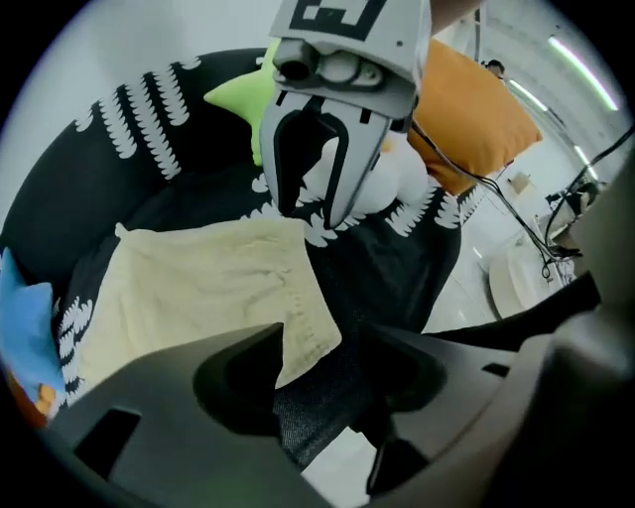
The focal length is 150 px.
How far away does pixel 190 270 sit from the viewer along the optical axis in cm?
15.2

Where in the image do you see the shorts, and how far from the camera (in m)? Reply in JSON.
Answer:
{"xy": [304, 333], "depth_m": 0.144}

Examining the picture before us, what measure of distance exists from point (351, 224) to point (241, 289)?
0.160m

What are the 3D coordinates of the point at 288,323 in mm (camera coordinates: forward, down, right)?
(146, 74, -33)

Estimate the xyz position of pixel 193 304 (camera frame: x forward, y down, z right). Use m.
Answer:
(0.139, 0.059, -0.146)

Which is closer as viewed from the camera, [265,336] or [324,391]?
[265,336]

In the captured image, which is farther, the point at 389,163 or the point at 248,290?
the point at 389,163

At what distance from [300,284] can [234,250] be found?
0.090 m

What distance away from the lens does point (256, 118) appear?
0.233 metres

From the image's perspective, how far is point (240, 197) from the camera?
216mm

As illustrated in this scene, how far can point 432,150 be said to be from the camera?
25.8cm

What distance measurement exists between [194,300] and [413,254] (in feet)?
0.969

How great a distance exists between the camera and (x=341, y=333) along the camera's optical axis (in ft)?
0.486

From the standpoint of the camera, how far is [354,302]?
0.536ft

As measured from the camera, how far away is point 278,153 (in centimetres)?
10.9

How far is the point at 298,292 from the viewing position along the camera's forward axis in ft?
0.527

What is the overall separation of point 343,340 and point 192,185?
37.7 centimetres

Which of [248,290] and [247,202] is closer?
[248,290]
